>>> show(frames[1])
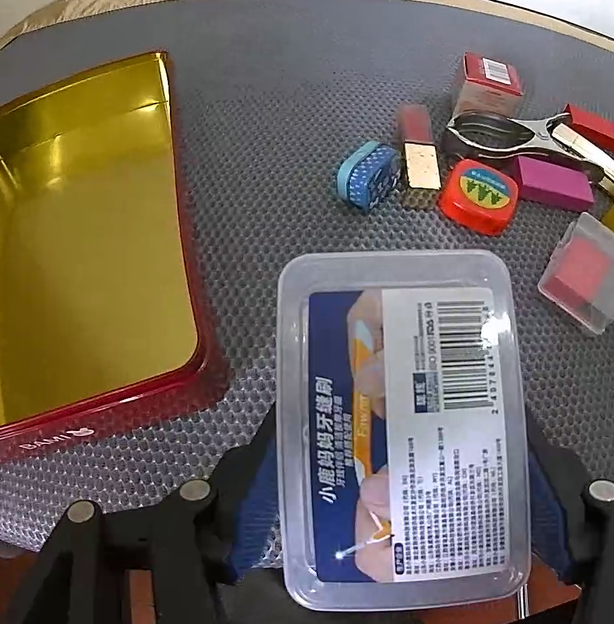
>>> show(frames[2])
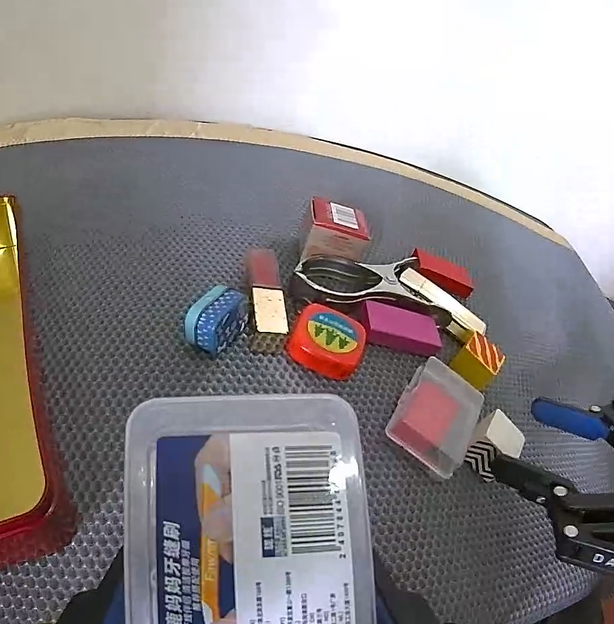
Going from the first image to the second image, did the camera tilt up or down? up
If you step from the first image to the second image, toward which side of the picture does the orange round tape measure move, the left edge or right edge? left edge
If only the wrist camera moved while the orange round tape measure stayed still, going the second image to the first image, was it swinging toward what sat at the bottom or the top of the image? the bottom
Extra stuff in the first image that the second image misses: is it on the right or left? left
